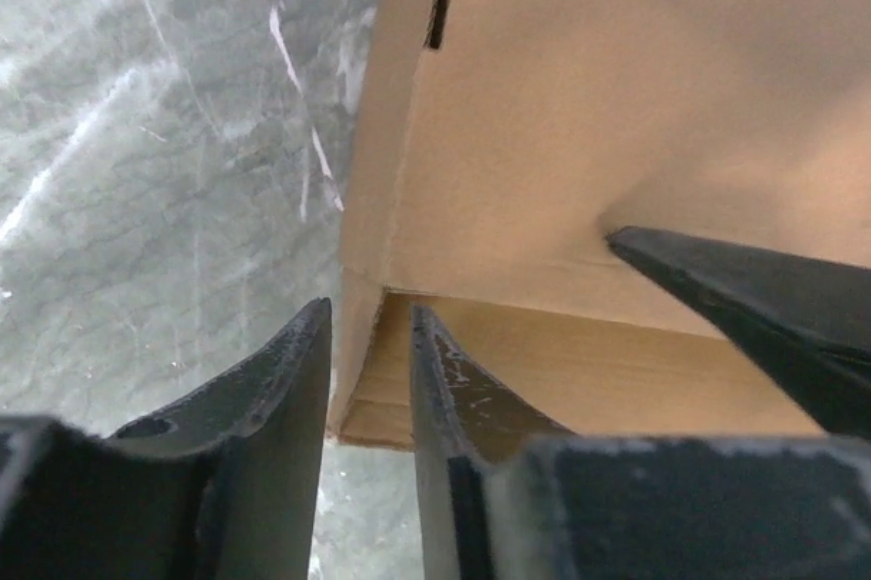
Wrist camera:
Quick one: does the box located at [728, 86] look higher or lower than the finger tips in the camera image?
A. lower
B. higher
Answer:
B. higher
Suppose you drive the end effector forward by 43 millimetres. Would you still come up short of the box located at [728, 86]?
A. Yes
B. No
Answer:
A. Yes
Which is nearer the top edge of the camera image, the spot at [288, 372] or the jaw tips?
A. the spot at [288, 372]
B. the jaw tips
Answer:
B. the jaw tips
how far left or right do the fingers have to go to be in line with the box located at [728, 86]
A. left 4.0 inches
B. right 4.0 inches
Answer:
B. right 4.0 inches
